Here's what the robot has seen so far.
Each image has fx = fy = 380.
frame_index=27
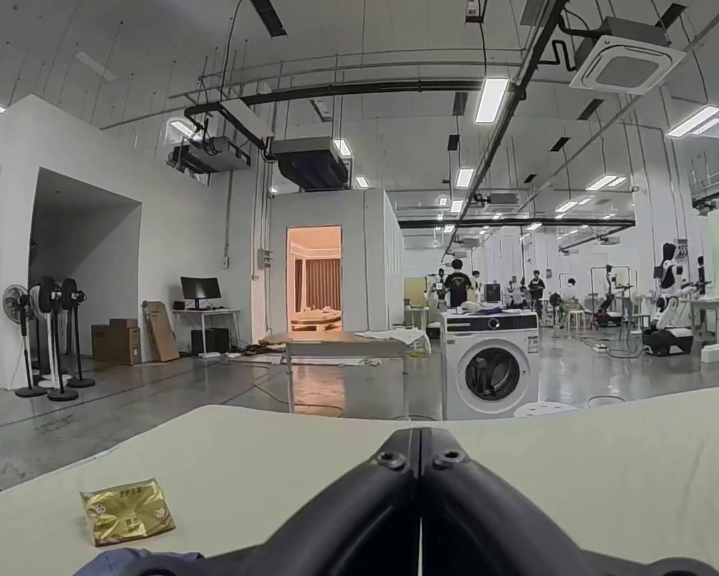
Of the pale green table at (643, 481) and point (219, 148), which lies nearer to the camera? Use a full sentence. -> Of the pale green table at (643, 481) and point (219, 148), the one in front from the camera's view is the pale green table at (643, 481).
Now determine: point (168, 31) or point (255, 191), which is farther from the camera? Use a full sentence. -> Comparing point (255, 191) and point (168, 31), the more distant object is point (255, 191).
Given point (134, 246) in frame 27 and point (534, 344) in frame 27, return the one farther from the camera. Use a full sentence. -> Given point (134, 246) in frame 27 and point (534, 344) in frame 27, the farther one from the lens is point (134, 246) in frame 27.
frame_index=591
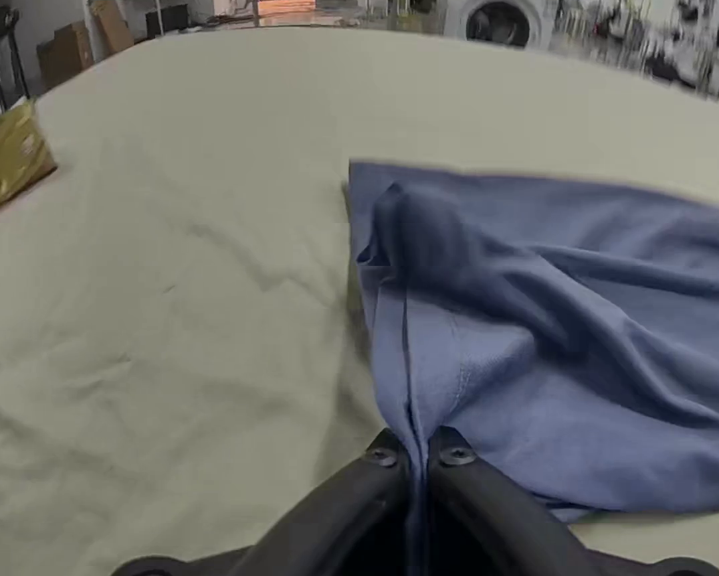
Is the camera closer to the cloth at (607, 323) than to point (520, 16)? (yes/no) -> yes
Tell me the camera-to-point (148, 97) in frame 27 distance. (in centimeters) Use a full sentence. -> The distance between the lens and point (148, 97) in frame 27 is 709 centimetres.
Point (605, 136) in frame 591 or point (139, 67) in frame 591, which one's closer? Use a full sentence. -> Measured from the camera, the closer of point (139, 67) in frame 591 and point (605, 136) in frame 591 is point (605, 136) in frame 591.
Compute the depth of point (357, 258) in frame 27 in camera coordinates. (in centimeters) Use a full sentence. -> Point (357, 258) in frame 27 has a depth from the camera of 750 centimetres.
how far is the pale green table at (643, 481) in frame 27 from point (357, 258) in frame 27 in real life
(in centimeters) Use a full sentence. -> The vector from point (357, 258) in frame 27 to the pale green table at (643, 481) in frame 27 has a length of 703 centimetres.
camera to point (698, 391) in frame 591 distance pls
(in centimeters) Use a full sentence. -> The camera is separated from point (698, 391) in frame 591 by 12 centimetres.
